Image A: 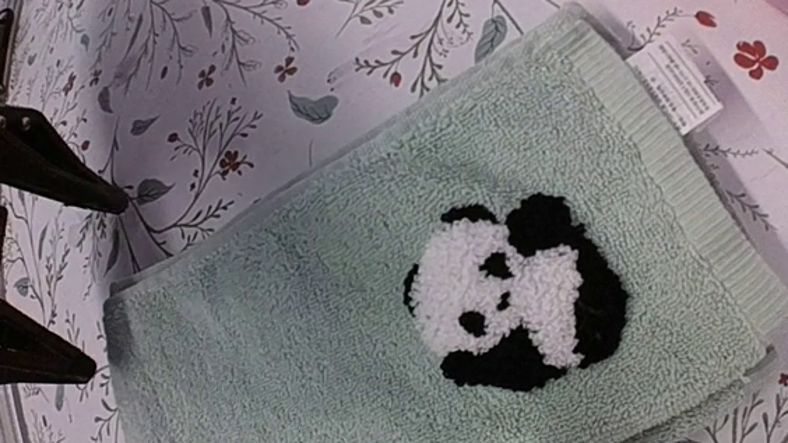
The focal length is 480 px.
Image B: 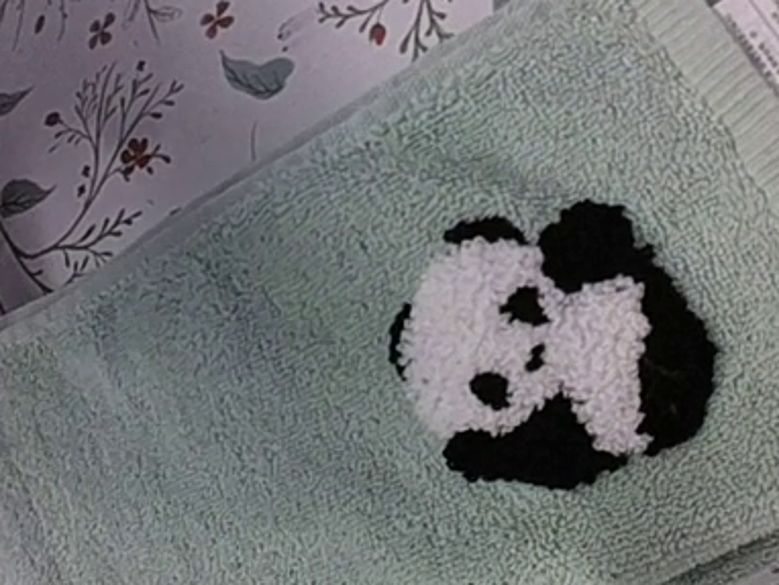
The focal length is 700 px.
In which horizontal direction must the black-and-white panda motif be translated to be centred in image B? Left
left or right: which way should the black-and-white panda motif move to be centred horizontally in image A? Left
